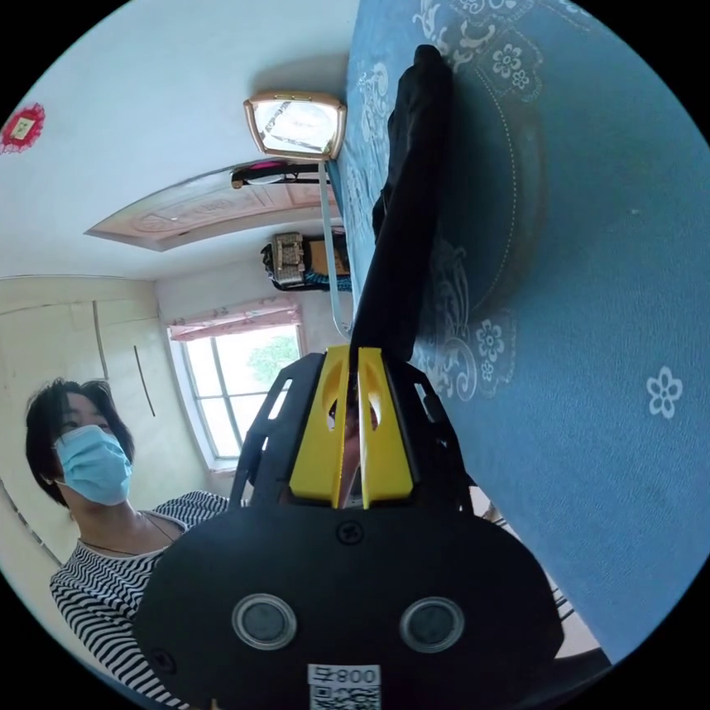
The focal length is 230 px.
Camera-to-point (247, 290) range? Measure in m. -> ~4.07 m
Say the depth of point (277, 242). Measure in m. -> ~3.28 m
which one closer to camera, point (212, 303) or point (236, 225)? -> point (236, 225)
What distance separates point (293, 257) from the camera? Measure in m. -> ~3.35 m
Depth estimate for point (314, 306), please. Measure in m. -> ~4.52 m
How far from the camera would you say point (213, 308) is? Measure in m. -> ~3.98 m
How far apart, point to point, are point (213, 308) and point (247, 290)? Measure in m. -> ~0.78 m
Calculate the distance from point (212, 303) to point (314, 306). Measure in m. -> ~2.05 m
